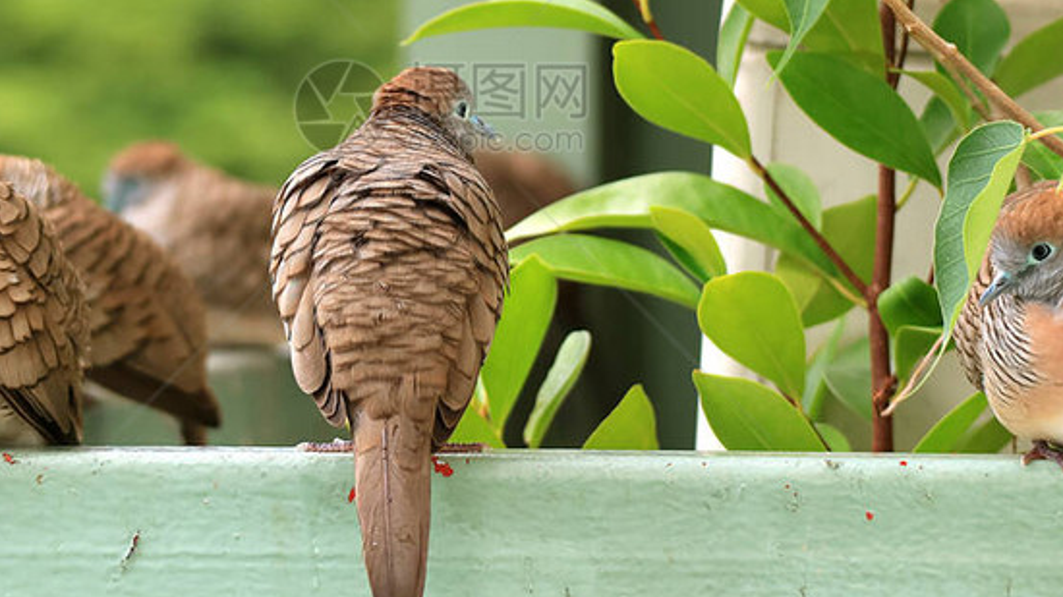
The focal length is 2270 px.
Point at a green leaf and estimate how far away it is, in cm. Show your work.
Position in the image: (673, 194)
Edges: (507, 232), (816, 244)
Apparent size = sqrt((816 - 507)^2 + (244 - 232)^2) = 309 px
Physical size ≈ 12.1 cm
Depth = focal length * physical size / apparent size = 2270 * 12.1 / 309 = 88.9 cm
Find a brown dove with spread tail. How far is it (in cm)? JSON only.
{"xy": [391, 308], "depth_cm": 72.1}
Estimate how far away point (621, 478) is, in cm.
71.3
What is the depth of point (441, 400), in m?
0.723
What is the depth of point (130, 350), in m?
0.978
